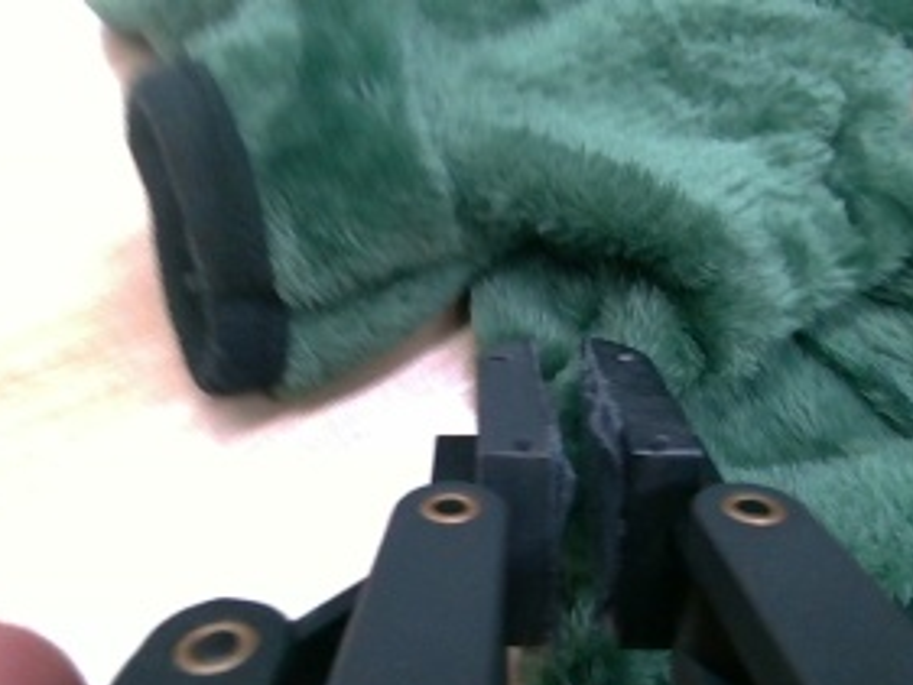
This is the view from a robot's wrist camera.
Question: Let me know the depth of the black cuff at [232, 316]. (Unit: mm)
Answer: 104

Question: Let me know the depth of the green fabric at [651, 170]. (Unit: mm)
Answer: 115

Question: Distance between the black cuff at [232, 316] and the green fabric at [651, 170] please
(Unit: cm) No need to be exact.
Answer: 7

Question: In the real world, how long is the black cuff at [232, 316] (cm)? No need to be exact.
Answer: 5

